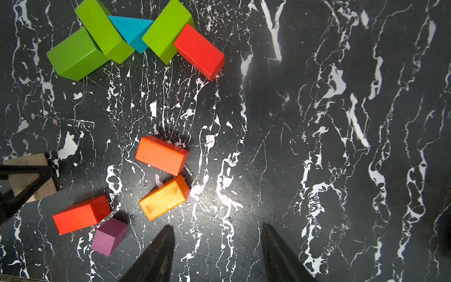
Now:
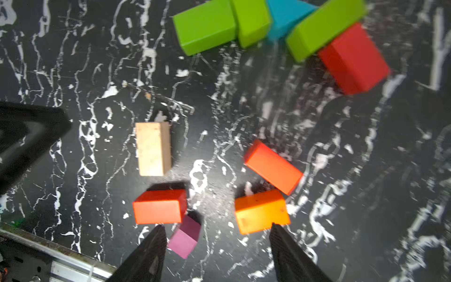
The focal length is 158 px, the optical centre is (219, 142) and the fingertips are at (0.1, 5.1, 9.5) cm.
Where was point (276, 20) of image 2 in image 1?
[124, 37]
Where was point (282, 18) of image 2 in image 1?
[130, 35]
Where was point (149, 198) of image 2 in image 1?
[67, 209]
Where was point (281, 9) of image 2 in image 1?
[127, 28]
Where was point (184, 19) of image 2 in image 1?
[54, 53]
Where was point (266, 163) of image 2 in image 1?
[152, 153]
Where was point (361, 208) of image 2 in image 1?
[255, 173]
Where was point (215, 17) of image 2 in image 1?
[78, 46]
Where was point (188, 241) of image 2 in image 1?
[108, 239]
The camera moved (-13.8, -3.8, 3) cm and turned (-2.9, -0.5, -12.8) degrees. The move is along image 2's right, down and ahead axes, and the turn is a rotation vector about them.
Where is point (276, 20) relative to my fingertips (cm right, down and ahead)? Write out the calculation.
In image 1: (124, 37)
Lens distortion: small
With the camera's turn undone = (124, 37) rotated by (2.9, 0.5, 12.8) degrees = (150, 6)
Shift in x = 150 - 276 = -126 px
Pixels from centre = 150 - 219 = -69 px
Depth = (focal length * move right - pixels from centre * move ahead) / shift = (158 * (-13.8) - (-69) * 3) / (-126) = (-2180.4 - (-207)) / (-126) = -1973.4 / (-126) = 15.7 cm
Right of the camera ~ 5.6 cm
Down from the camera ~ -11.3 cm
From the fingertips = (right, down, depth) - fingertips = (5.6, -11.3, 15.7) - (0.1, 5.1, 9.5) = (5.5, -16.4, 6.2) cm
If I closed now, would that point be between the fingertips? no
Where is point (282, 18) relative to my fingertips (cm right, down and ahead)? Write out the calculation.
In image 1: (130, 35)
Lens distortion: small
With the camera's turn undone = (130, 35) rotated by (2.9, 0.5, 12.8) degrees = (156, 6)
Shift in x = 156 - 282 = -126 px
Pixels from centre = 156 - 219 = -63 px
Depth = (focal length * move right - pixels from centre * move ahead) / shift = (158 * (-13.8) - (-63) * 3) / (-126) = (-2180.4 - (-189)) / (-126) = -1991.4 / (-126) = 15.8 cm
Right of the camera ~ 6.3 cm
Down from the camera ~ -11.6 cm
From the fingertips = (right, down, depth) - fingertips = (6.3, -11.6, 15.8) - (0.1, 5.1, 9.5) = (6.2, -16.7, 6.3) cm
If I closed now, would that point be between the fingertips? no
